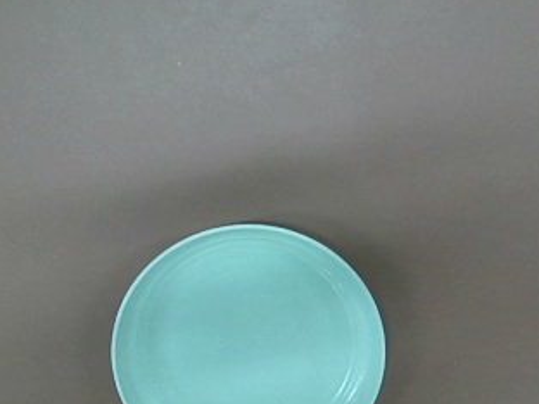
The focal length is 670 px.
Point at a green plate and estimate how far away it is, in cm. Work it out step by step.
Location: (249, 340)
Endpoints: (113, 352), (384, 352)
Span in the image = 384 - 113 = 271 px
Actual span ~ 19.8 cm
Distance from the camera = focal length * actual span / span in the image = 670 * 19.8 / 271 = 49.0 cm
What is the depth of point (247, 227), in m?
0.467
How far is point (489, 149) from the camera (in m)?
0.485
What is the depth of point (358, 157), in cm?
48.5
